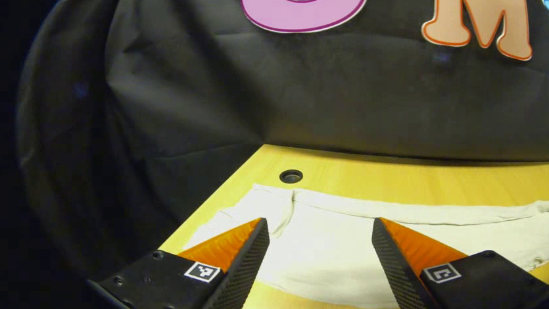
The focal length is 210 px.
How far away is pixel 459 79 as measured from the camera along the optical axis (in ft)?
0.692

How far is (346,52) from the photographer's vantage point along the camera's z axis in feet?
0.874

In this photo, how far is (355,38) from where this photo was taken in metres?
0.243

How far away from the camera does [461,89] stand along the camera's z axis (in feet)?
0.717

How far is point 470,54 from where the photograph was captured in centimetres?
17.0

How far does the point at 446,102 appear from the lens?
24.8 cm

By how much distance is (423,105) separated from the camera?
0.270 metres
